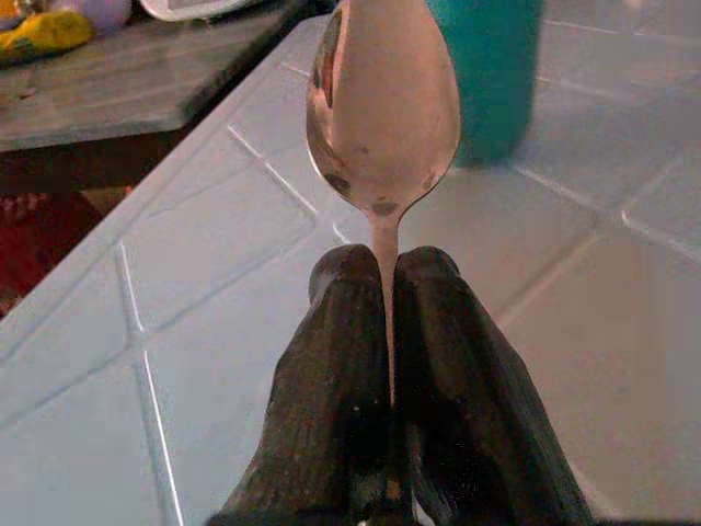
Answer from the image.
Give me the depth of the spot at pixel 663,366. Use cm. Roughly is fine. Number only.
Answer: 14
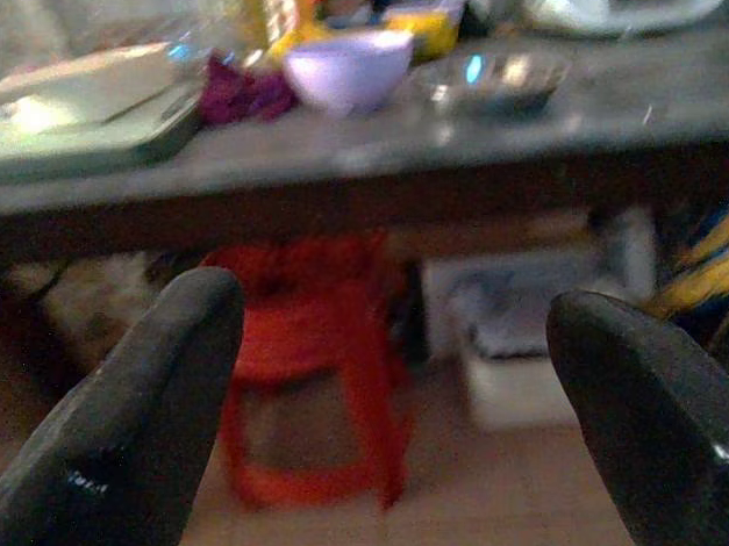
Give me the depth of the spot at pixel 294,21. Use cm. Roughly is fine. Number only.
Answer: 74
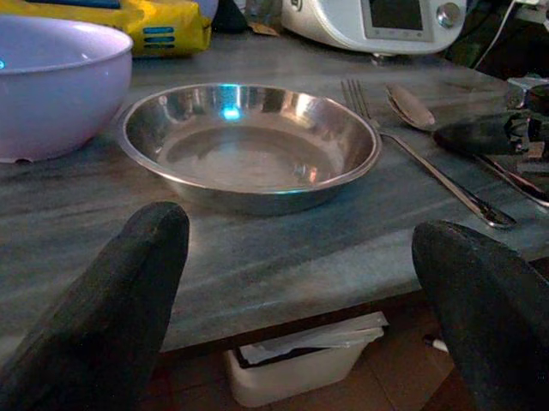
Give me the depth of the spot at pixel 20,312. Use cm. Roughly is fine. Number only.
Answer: 12
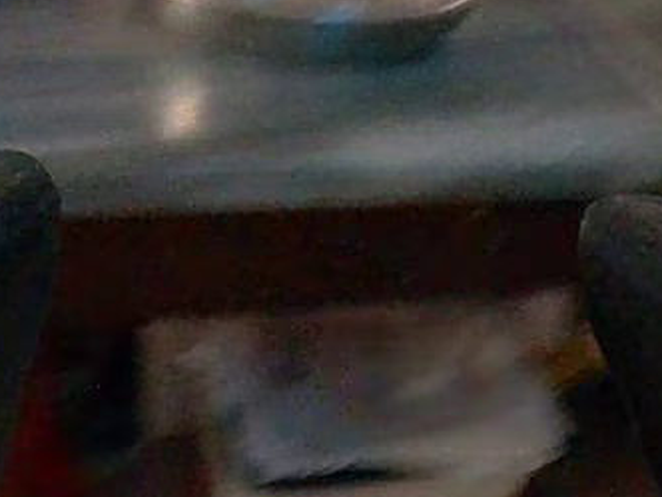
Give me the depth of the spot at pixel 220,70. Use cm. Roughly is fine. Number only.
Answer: 26
